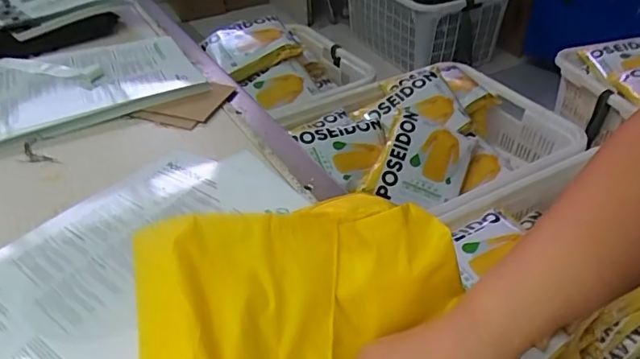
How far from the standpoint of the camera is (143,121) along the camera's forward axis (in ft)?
2.063

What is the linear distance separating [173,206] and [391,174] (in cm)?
87.3

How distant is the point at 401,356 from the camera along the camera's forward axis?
28.9cm

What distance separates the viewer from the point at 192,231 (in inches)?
12.73

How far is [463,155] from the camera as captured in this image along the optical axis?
136.6 centimetres

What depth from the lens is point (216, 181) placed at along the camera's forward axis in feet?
1.673

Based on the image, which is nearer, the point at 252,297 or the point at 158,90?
the point at 252,297

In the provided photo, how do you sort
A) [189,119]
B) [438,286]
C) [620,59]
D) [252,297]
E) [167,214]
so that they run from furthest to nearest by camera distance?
1. [620,59]
2. [189,119]
3. [167,214]
4. [438,286]
5. [252,297]

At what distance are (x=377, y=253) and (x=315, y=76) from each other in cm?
164.6

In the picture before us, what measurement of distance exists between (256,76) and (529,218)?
896 mm

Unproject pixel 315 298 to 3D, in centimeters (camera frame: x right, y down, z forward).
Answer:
(-0.3, 8.4, 34.4)

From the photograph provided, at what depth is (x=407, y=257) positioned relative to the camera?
1.123 feet

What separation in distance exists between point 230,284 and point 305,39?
167.9 cm

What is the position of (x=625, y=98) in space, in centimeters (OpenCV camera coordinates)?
(104.9, -27.9, 168.0)

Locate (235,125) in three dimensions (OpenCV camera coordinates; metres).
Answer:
(-0.109, -0.070, 0.631)

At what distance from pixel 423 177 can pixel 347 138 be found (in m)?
0.235

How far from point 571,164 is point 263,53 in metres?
0.965

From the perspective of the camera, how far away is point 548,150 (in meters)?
1.609

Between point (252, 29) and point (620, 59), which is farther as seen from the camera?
point (620, 59)

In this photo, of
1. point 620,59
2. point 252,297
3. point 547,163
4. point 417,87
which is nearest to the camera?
point 252,297

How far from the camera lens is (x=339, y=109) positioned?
5.121ft

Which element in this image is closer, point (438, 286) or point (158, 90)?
point (438, 286)

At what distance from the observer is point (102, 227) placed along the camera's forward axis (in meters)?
0.463
